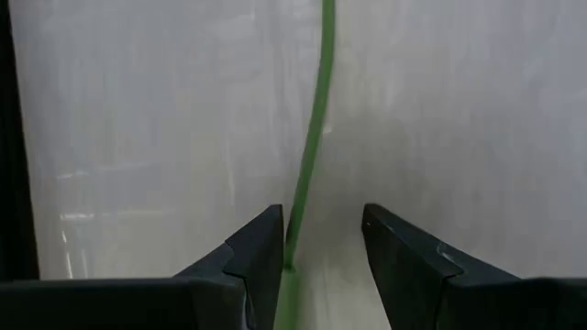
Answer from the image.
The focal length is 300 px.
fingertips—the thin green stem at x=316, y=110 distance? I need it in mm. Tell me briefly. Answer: Straight-line range from the fingertips to the thin green stem at x=316, y=110: 40 millimetres.
